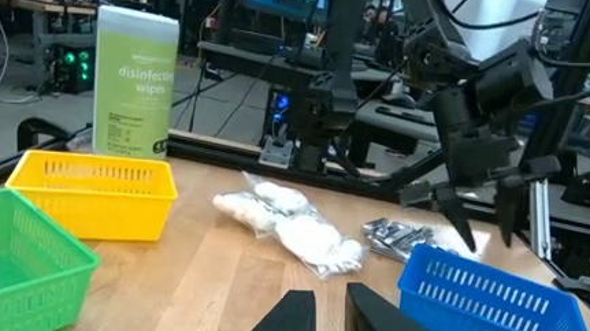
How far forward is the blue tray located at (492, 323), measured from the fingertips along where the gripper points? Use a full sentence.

The axial distance from the jaws to the blue tray located at (492, 323) is 20.3 cm.

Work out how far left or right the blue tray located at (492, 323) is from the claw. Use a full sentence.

I need to move sideways to line up with the blue tray located at (492, 323), and the move is 15.1 cm to the right.

